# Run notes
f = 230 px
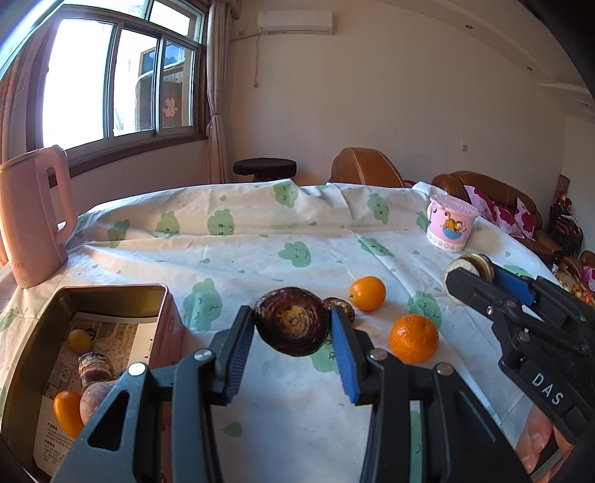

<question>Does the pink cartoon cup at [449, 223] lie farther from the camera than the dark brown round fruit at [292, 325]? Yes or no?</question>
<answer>Yes.</answer>
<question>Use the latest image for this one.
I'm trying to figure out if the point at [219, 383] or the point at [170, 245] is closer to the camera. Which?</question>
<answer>Should be the point at [219, 383].</answer>
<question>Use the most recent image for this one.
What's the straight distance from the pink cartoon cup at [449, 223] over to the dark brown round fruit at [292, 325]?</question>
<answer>My estimate is 36.0 centimeters.</answer>
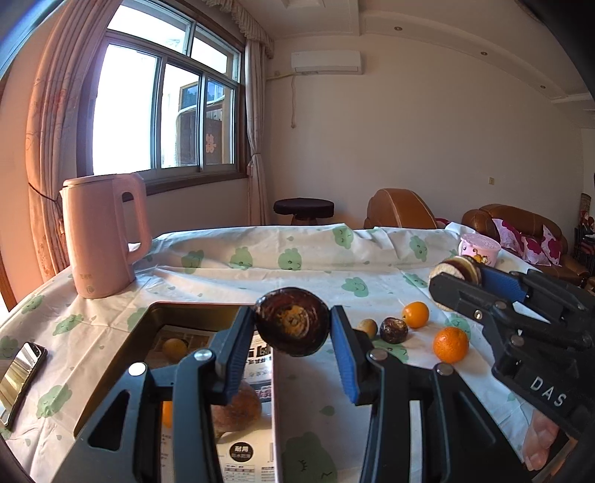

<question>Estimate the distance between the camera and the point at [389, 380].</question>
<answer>6.3 centimeters, roughly.</answer>
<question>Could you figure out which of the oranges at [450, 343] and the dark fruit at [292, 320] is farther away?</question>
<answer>The oranges, by depth.</answer>
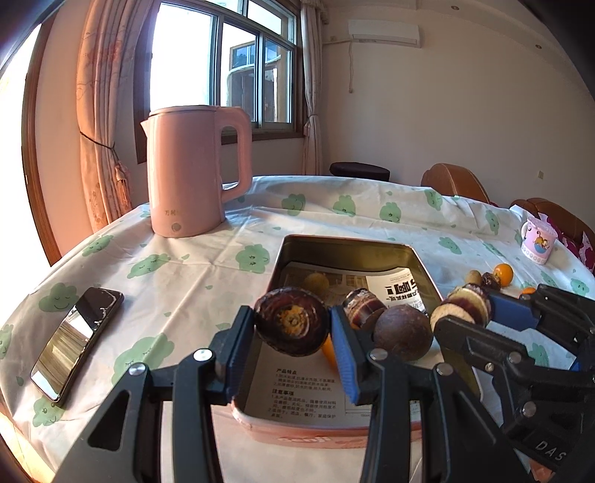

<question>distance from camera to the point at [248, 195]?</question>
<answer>Around 43.6 centimeters.</answer>
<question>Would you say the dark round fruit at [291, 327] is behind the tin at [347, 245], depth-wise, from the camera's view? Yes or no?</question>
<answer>No.</answer>
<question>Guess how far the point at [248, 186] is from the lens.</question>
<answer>I'd estimate 38.3 centimeters.</answer>
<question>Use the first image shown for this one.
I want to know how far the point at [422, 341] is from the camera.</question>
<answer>The depth is 15.0 centimeters.</answer>
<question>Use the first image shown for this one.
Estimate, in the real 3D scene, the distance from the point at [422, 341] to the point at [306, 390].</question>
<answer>About 9.8 centimeters.</answer>
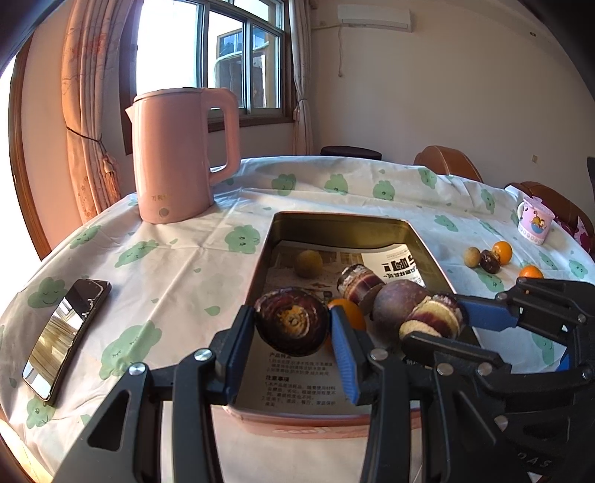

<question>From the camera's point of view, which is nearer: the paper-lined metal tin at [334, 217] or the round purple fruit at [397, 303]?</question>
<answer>That would be the round purple fruit.</answer>
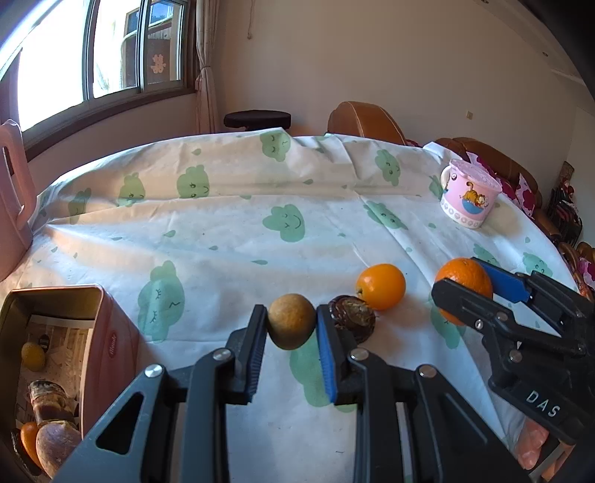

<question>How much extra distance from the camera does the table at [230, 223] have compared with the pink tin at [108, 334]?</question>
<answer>13.9 centimeters farther.</answer>
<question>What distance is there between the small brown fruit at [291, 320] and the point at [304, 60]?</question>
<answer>Approximately 243.9 centimeters.</answer>
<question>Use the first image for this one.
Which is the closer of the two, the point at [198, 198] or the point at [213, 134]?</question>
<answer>The point at [198, 198].</answer>
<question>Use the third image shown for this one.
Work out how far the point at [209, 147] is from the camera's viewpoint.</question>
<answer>Approximately 31.6 centimeters.</answer>
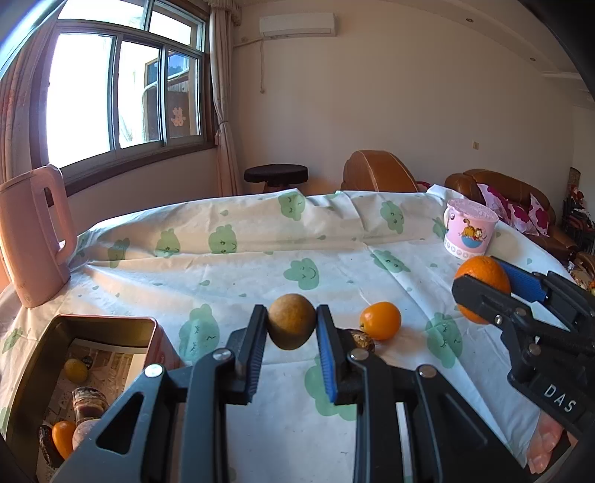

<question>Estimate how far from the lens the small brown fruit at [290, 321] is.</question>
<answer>The depth is 10.5 centimeters.</answer>
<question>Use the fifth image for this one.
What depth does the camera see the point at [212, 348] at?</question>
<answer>It's 13.2 centimeters away.</answer>
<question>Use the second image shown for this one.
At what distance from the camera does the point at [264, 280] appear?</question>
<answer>38.4 centimeters or so.</answer>
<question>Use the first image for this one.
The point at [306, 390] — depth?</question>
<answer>14.7 centimeters.</answer>
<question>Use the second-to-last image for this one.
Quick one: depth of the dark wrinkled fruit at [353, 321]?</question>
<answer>It's roughly 13.5 centimeters from the lens.</answer>
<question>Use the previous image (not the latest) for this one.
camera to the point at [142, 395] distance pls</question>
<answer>That's 5.2 centimeters.</answer>
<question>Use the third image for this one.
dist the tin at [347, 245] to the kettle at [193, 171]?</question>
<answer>My estimate is 25.3 centimeters.</answer>
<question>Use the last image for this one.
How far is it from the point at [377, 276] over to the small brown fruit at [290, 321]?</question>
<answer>Looks like 19.9 centimeters.</answer>
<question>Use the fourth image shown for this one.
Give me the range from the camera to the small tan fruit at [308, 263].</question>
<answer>The depth is 20.9 centimeters.</answer>
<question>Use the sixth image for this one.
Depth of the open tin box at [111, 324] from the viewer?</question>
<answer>15.1 centimeters from the camera.</answer>
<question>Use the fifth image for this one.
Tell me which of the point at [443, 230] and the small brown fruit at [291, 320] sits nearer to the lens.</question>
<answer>I'd say the small brown fruit at [291, 320].</answer>
